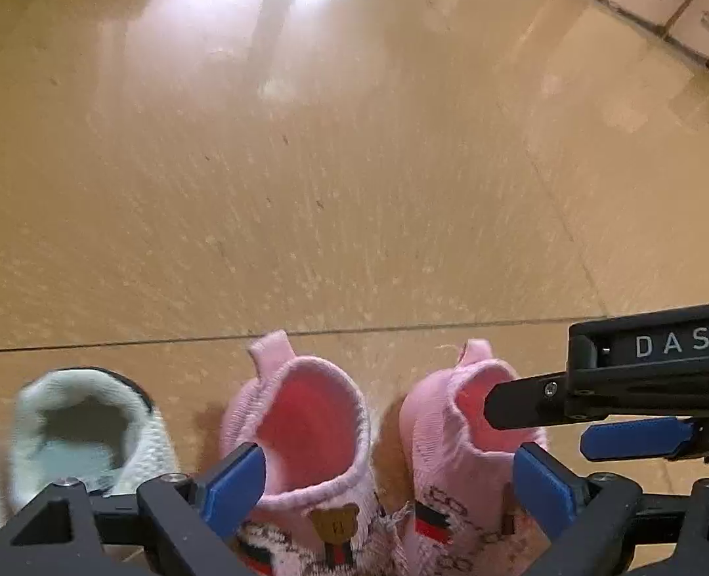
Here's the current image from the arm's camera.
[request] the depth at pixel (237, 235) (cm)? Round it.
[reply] 26 centimetres
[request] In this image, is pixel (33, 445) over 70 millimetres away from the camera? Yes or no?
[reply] yes
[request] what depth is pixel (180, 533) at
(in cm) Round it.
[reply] 7 centimetres
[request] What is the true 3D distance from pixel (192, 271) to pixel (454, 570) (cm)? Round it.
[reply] 19 centimetres
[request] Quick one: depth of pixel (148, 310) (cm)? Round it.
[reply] 22 centimetres
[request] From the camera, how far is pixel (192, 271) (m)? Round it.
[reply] 0.24 metres
